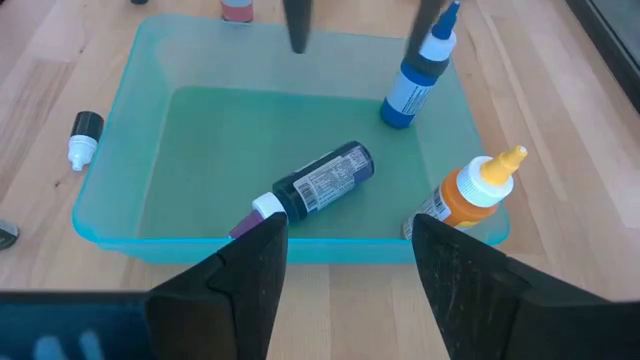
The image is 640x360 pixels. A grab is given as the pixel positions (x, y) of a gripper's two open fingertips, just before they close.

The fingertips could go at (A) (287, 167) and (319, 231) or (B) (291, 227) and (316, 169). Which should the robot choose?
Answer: A

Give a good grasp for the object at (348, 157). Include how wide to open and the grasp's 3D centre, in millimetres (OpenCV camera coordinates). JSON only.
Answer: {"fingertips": [[285, 171], [325, 225]], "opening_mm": 56, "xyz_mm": [-12, 14, 260]}

